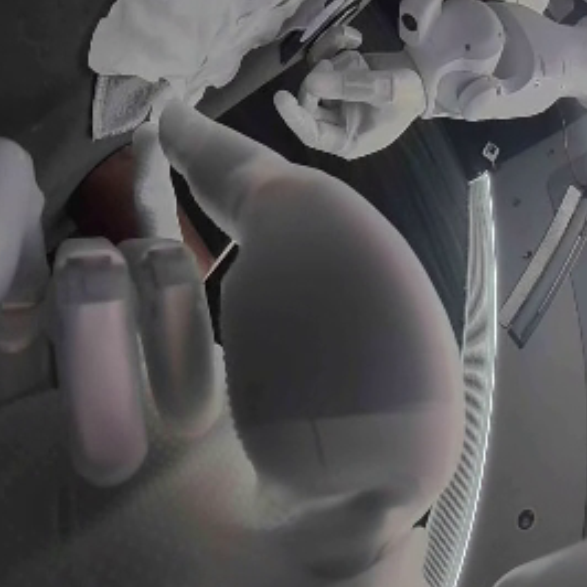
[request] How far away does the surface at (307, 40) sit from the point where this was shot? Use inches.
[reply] Its depth is about 17.3 in.
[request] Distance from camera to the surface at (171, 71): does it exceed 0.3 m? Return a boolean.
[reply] False
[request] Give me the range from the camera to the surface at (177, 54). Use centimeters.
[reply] Approximately 13.0 cm.
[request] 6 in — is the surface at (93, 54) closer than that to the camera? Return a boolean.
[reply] True
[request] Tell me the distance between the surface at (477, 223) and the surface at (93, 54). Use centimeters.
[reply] Straight line: 247.9 cm.
